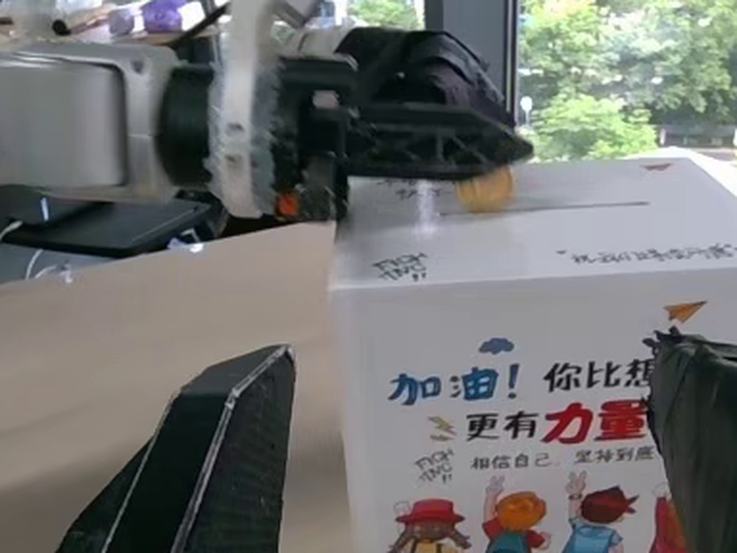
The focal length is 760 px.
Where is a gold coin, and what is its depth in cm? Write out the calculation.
Location: (482, 187)
Endpoints: (461, 203), (512, 185)
Size in the image = √((512 − 461)² + (203 − 185)²) = 54 px
Physical size ≈ 2.1 cm
Distance = focal length × physical size / size in the image = 760 × 2.1 / 54 = 29.6 cm
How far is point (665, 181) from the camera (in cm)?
32.3
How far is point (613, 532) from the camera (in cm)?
31.8
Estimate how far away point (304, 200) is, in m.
0.282
